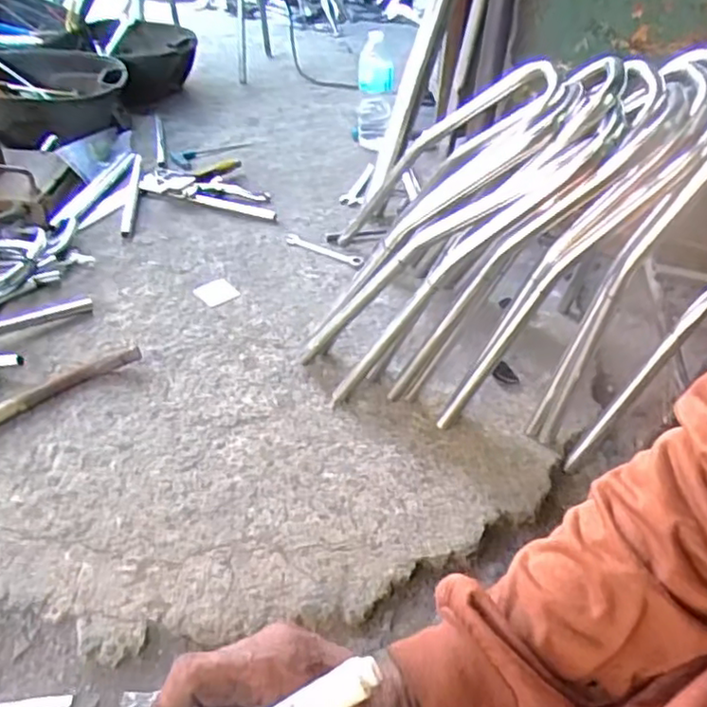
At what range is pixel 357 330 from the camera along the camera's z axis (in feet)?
3.466

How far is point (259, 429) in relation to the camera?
89.2 centimetres

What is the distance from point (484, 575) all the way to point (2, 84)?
1.452 m

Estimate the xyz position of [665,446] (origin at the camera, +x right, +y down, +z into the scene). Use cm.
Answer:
(16.0, 4.8, 33.7)

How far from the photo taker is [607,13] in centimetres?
118.1

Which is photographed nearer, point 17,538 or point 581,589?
point 581,589

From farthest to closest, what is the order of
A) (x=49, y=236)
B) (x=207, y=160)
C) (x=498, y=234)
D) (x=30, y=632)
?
(x=207, y=160)
(x=49, y=236)
(x=498, y=234)
(x=30, y=632)

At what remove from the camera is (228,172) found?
1.391m

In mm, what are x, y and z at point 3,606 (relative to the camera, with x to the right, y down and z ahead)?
(-363, 262, 682)

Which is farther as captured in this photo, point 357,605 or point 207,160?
point 207,160

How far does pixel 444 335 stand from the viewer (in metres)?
0.868

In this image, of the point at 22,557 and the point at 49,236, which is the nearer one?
the point at 22,557

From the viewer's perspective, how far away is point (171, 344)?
1.019 metres

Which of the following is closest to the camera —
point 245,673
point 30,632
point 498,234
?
point 245,673

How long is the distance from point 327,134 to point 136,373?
95.3cm

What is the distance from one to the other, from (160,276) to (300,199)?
371mm

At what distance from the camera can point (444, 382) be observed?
972 mm

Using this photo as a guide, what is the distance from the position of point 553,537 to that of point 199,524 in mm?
508

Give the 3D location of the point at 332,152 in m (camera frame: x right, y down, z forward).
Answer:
(-0.051, -0.485, 1.584)

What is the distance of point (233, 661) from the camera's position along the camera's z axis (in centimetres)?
28.0

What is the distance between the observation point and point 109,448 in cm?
84.7

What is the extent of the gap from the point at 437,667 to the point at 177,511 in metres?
0.528

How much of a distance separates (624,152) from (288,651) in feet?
2.104
